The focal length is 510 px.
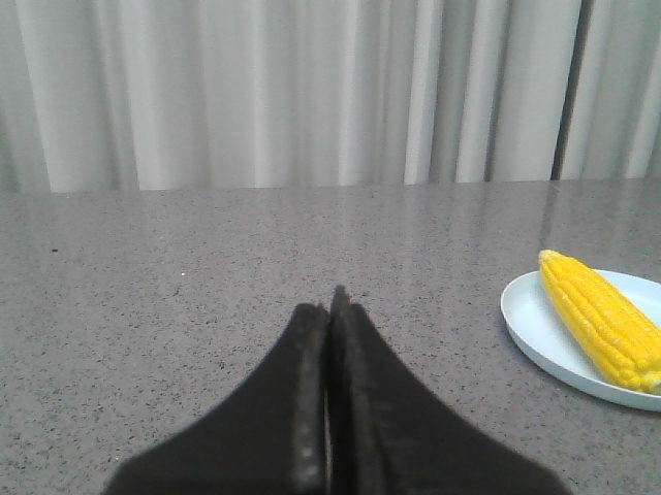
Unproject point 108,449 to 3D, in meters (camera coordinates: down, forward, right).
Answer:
(0.138, 0.315, -0.137)

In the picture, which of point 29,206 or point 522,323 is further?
point 29,206

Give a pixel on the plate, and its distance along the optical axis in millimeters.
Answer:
(537, 334), 424 millimeters

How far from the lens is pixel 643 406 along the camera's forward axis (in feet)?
1.11

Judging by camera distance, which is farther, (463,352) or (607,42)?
(607,42)

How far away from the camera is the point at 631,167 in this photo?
33.22 inches

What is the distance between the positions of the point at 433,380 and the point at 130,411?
21.3cm

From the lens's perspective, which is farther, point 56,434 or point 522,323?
point 522,323

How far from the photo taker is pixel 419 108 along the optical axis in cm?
76.8

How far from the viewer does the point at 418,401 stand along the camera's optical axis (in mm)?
78

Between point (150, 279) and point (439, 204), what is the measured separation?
40.8cm

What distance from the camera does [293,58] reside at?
741 mm

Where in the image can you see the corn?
(604, 321)

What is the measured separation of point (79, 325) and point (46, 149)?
1.322ft

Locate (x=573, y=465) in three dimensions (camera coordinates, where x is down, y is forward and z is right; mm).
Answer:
(144, 305, 145)

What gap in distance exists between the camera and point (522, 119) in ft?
2.65

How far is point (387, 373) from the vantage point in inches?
3.40

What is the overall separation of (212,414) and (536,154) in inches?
33.02

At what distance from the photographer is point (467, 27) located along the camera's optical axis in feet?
2.44
